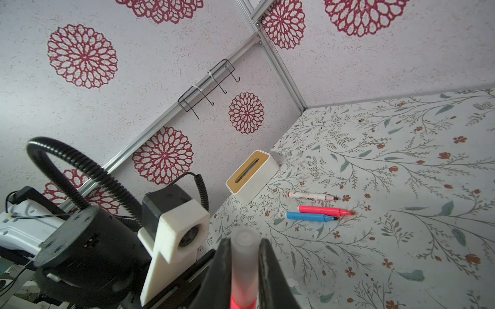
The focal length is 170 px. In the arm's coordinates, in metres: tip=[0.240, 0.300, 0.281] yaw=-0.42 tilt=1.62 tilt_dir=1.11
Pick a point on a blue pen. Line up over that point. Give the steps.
Blue pen: at (296, 216)
Going straight down, the gripper lands: below the picture
Gap right in the picture ~ -0.031 m
Gap up in the picture ~ 0.247 m
Picture right, in the arm's axes = (cos(yaw), sin(yaw)) = (cos(-0.42), sin(-0.42)) = (0.913, -0.408)
Picture up, in the arm's axes = (-sin(yaw), cos(yaw)) = (0.408, 0.913)
Move = gap right * picture right + gap up * picture up = -0.031 * (0.913, -0.408) + 0.247 * (0.408, 0.913) = (0.072, 0.238) m
New position = tip + move = (0.240, 0.300) + (0.072, 0.238) = (0.312, 0.538) m
Length of the move = sqrt(0.072**2 + 0.238**2) = 0.249 m
Already lined up (within 0.02 m)? 0.249 >= 0.02, so no
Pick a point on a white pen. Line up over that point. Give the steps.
White pen: at (327, 197)
Going straight down, the gripper lands: below the picture
Gap right in the picture ~ 0.049 m
Gap up in the picture ~ 0.248 m
Picture right, in the arm's axes = (cos(yaw), sin(yaw)) = (cos(-0.42), sin(-0.42)) = (0.913, -0.408)
Picture up, in the arm's axes = (-sin(yaw), cos(yaw)) = (0.408, 0.913)
Move = gap right * picture right + gap up * picture up = 0.049 * (0.913, -0.408) + 0.248 * (0.408, 0.913) = (0.146, 0.206) m
New position = tip + move = (0.240, 0.300) + (0.146, 0.206) = (0.386, 0.506) m
Length of the move = sqrt(0.146**2 + 0.206**2) = 0.252 m
Already lined up (within 0.02 m)? 0.252 >= 0.02, so no
